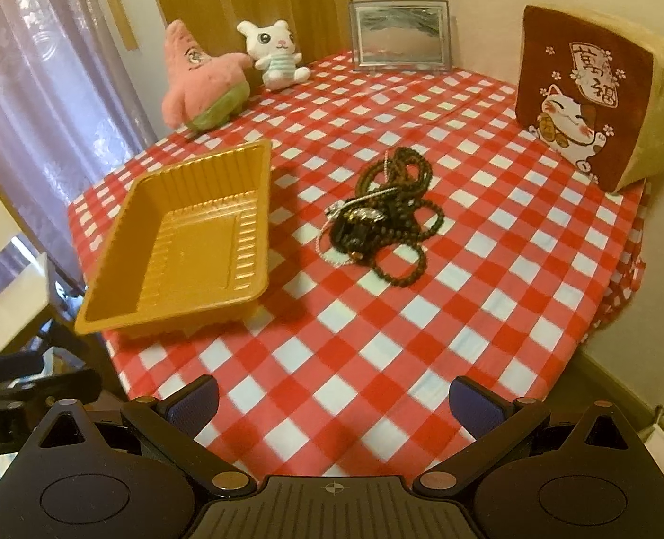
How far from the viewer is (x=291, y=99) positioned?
0.683 m

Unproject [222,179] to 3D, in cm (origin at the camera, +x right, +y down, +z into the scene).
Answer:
(-15.3, -12.8, 47.0)

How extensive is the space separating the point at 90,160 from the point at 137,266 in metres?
1.277

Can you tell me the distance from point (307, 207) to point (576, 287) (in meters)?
0.329

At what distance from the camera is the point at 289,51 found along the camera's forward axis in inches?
26.71

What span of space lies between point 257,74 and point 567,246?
709mm

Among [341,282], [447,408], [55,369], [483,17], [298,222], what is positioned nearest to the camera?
[447,408]

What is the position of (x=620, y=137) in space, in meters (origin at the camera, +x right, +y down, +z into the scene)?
(0.369, -0.179, 0.320)

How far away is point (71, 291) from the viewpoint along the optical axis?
1.437 m

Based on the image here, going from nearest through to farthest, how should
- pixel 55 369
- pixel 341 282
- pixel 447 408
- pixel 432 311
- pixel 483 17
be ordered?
pixel 447 408 → pixel 432 311 → pixel 341 282 → pixel 483 17 → pixel 55 369

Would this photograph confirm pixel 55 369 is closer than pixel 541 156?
No

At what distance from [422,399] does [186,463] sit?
23.9 centimetres

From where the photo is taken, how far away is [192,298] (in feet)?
1.224

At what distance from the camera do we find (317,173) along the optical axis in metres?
0.491

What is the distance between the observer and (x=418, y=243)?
1.232 ft

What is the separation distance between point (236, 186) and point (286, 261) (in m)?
0.164

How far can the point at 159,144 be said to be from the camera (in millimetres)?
671

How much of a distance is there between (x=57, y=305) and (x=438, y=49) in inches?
56.12

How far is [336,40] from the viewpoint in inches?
32.70

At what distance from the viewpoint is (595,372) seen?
2.828 feet

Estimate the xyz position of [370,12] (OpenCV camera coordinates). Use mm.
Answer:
(83, -569, 626)

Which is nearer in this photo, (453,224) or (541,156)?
(453,224)

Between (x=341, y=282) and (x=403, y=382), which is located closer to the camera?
(x=403, y=382)
